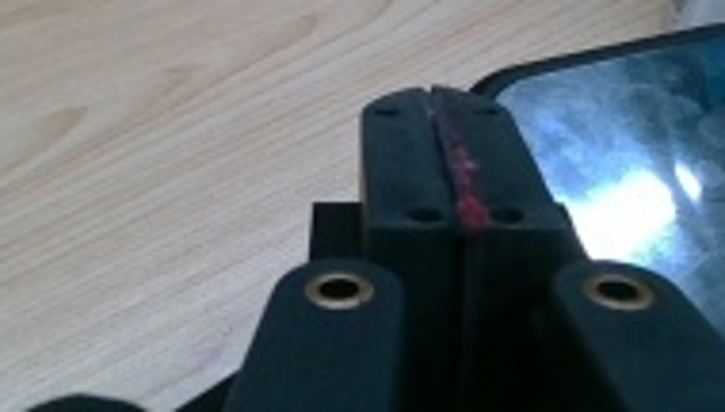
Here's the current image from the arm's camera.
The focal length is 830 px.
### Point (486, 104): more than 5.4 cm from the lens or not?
Yes

